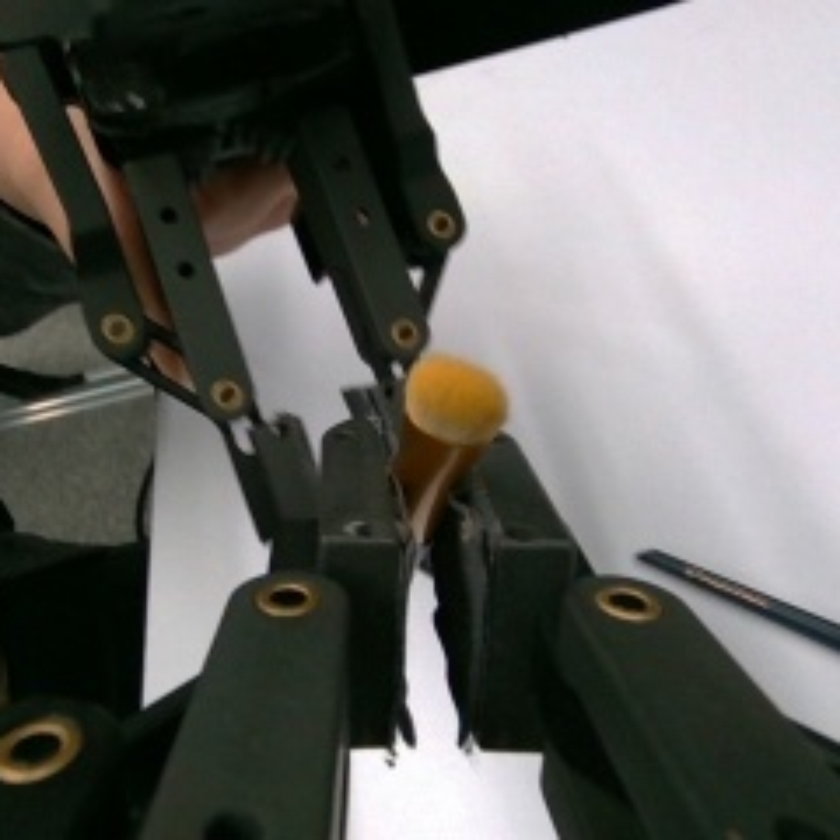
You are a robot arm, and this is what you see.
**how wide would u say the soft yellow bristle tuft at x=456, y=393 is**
1.1cm

